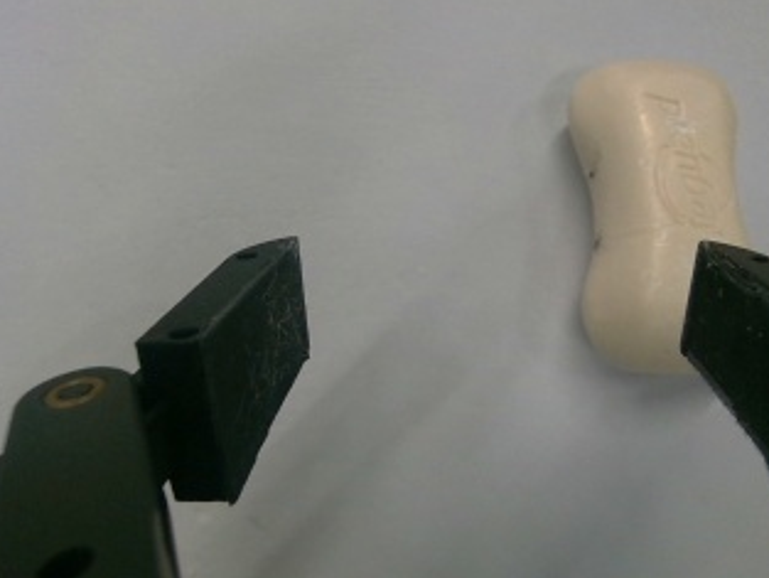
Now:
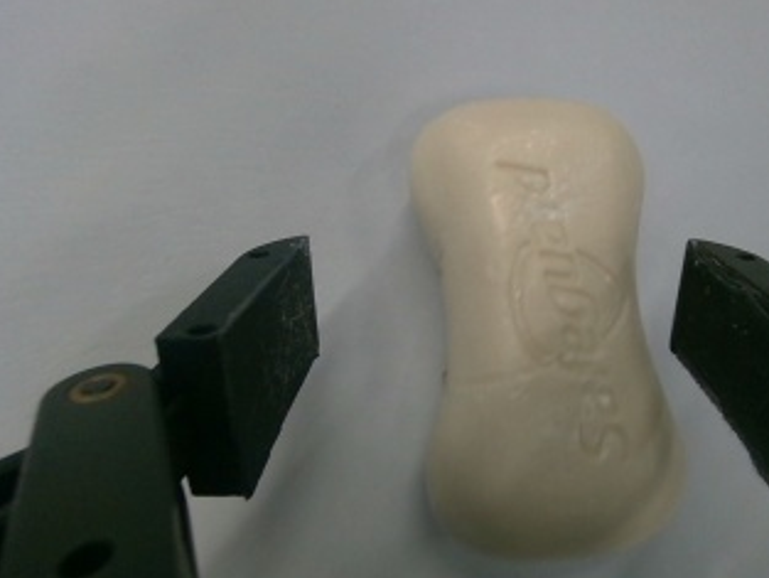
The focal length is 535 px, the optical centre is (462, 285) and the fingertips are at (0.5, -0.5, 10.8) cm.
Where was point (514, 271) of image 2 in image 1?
[658, 163]
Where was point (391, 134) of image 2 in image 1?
[542, 89]
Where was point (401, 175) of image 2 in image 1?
[549, 119]
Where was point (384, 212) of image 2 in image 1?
[537, 145]
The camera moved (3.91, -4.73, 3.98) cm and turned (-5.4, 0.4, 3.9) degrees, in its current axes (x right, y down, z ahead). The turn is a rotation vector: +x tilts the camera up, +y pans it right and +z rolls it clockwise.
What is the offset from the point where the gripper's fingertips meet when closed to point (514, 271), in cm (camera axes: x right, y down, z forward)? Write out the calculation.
Match in image 1: (658, 163)
Lens distortion: small
Corrected for the turn = (658, 163) rotated by (5.4, -0.4, -3.9) degrees = (648, 96)
Disparity in y = 96 − 271 = -175 px
Pixels from centre = 96 − 285 = -189 px
Depth = (focal length × move down − pixels from centre × move ahead) ÷ disparity = (535 × (-4.73) − (-189) × 3.98) ÷ (-175) = (-2530.55 − (-752.22)) ÷ (-175) = -1778.33 ÷ (-175) = 10.2 cm
Right of the camera = (x − centre x) × depth ÷ focal length = (514 − 462) × 10.2 ÷ 535 = 1.0 cm
Down from the camera = (y − centre y) × depth ÷ focal length = (271 − 285) × 10.2 ÷ 535 = -0.3 cm
From the fingertips = (right, down, depth) − fingertips = (1.0, -0.3, 10.2) − (0.5, -0.5, 10.8) = (0.5, 0.2, -0.6) cm
Is that point where the fingertips would close? yes
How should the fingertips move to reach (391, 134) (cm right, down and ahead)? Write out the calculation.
Match in image 1: (542, 89)
Lens distortion: small
Corrected for the turn = (542, 89) rotated by (5.4, -0.4, -3.9) degrees = (526, 25)
Disparity in x = 526 − 391 = 135 px
Pixels from centre = 526 − 462 = 64 px
Depth = (focal length × move right − pixels from centre × move ahead) ÷ disparity = (535 × 3.91 − 64 × 3.98) ÷ 135 = (2091.85 − 254.72) ÷ 135 = 1837.13 ÷ 135 = 13.6 cm
Right of the camera = (x − centre x) × depth ÷ focal length = (391 − 462) × 13.6 ÷ 535 = -1.8 cm
Down from the camera = (y − centre y) × depth ÷ focal length = (134 − 285) × 13.6 ÷ 535 = -3.8 cm
From the fingertips = (right, down, depth) − fingertips = (-1.8, -3.8, 13.6) − (0.5, -0.5, 10.8) = (-2.3, -3.3, 2.8) cm
Is that point where the fingertips would close? no
